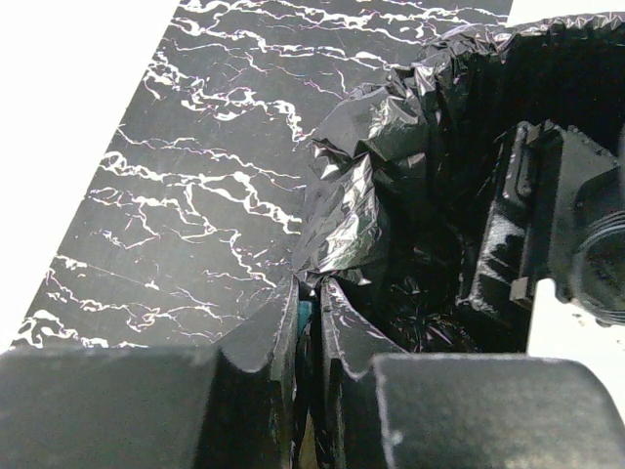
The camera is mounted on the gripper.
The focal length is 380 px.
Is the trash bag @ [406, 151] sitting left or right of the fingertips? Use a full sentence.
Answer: Compared with the jaws, the trash bag @ [406, 151] is off to the right.
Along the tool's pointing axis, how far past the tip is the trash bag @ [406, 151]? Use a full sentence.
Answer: Looking down the gripper's axis, the fingertips are behind the trash bag @ [406, 151] by 4.4 cm.
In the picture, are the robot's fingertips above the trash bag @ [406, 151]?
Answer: No.
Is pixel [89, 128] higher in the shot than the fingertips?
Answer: Yes.
